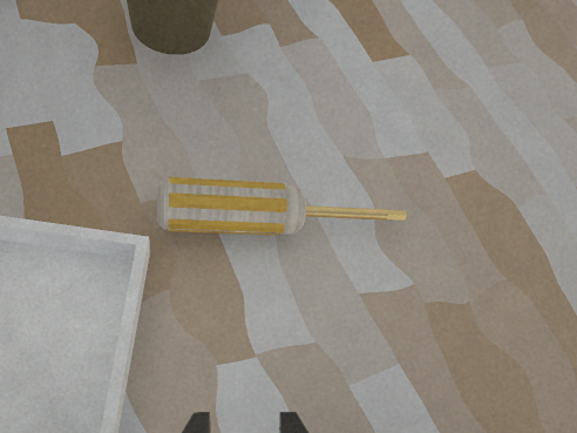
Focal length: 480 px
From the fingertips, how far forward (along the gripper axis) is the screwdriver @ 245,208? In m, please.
Approx. 0.101 m.
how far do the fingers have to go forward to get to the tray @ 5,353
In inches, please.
Close to 2.0 in.
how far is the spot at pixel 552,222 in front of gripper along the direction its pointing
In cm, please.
Something like 14.9 cm.
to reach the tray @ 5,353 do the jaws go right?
Nope.
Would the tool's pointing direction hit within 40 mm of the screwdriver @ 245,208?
Yep.
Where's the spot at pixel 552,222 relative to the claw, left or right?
Right, no doubt.
